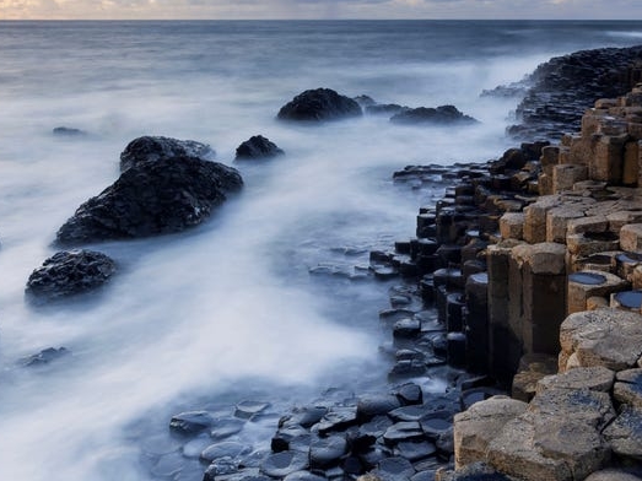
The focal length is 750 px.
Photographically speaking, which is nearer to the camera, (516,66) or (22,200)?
(22,200)

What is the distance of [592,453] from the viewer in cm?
301

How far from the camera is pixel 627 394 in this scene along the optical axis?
3510 mm

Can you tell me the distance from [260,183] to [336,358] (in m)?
9.56

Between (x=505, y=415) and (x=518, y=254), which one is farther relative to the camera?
(x=518, y=254)

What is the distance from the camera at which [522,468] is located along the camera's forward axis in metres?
3.06

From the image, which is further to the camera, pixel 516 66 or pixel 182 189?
pixel 516 66

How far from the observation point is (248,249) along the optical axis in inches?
519

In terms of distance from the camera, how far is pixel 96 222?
45.1 feet

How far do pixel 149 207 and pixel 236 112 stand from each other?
55.0 ft

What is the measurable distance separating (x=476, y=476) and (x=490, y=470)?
0.07 metres

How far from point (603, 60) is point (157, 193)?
29.1 meters

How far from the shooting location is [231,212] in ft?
50.2

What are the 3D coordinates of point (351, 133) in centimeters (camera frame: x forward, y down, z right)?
(2374, -339, 104)

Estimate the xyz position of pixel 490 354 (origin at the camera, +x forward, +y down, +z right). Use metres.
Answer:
(7.21, 1.12, 1.68)

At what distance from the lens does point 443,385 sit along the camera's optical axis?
7.42 m

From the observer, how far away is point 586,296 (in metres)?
5.42

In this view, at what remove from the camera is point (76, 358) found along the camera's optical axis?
30.9 feet

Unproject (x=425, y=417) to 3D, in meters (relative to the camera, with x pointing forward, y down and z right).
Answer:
(6.59, 1.59, 0.94)

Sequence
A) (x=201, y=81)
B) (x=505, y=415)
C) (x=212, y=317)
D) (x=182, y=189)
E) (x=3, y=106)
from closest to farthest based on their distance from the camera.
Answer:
(x=505, y=415)
(x=212, y=317)
(x=182, y=189)
(x=3, y=106)
(x=201, y=81)

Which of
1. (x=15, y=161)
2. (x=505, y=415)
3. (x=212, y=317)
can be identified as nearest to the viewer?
(x=505, y=415)

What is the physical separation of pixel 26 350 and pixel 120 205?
462 centimetres

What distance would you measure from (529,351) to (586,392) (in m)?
3.03
